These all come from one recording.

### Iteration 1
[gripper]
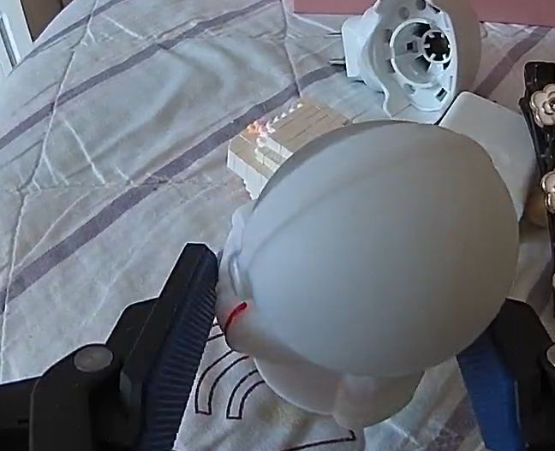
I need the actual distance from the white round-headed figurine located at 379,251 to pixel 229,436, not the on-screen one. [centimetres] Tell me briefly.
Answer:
Just about 8.4 cm.
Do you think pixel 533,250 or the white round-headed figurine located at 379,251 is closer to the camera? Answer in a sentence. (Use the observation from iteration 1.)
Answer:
That would be the white round-headed figurine located at 379,251.
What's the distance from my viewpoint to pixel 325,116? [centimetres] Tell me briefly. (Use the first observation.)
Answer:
About 17.3 cm.

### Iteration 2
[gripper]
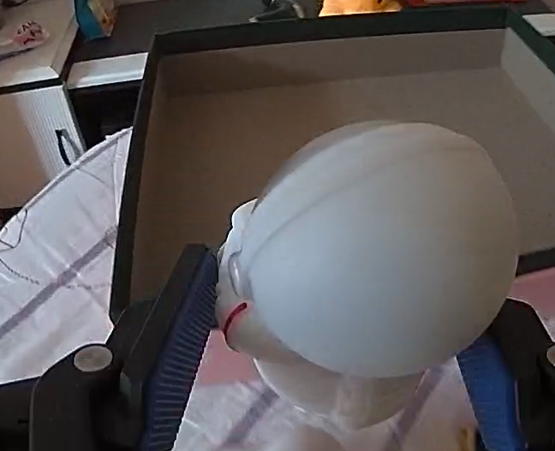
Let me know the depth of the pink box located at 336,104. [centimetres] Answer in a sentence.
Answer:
Its depth is about 37.2 cm.
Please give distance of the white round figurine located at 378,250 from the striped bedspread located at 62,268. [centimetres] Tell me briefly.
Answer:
25.8 cm or so.
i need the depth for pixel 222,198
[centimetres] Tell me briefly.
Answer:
31.1 cm or so.
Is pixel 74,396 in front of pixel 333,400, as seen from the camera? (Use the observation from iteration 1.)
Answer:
yes
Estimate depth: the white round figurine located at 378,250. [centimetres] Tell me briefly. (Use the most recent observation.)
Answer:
About 6.7 cm.
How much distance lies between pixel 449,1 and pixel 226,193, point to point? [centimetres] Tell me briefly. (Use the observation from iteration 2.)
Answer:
Just about 108.7 cm.
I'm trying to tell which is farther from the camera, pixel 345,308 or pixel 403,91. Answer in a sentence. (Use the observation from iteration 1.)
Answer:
Pixel 403,91 is the more distant one.
